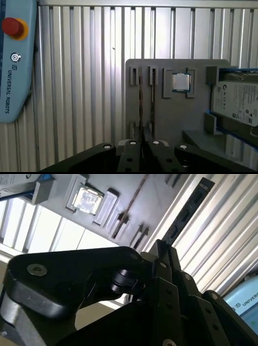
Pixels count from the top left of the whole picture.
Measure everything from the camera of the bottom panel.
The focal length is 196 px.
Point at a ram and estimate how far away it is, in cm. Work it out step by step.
Position in the image: (189, 212)
Edges: (167, 241), (209, 180)
Size in pixels = √((209 - 167)² + (241 - 180)²) = 74 px
True size ≈ 5.5 cm
Distance from the camera = focal length · true size / size in pixels = 196 · 5.5 / 74 = 14.6 cm
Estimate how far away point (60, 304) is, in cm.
6.5
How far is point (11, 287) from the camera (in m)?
0.065
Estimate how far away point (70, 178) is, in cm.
27.1
